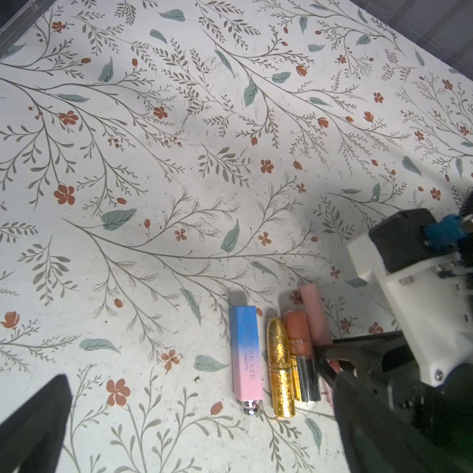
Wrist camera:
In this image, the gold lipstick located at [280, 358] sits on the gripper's right.
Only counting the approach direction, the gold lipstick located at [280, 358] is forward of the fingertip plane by 96 millimeters.
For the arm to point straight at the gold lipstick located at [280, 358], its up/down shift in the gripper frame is 102 millimeters down.
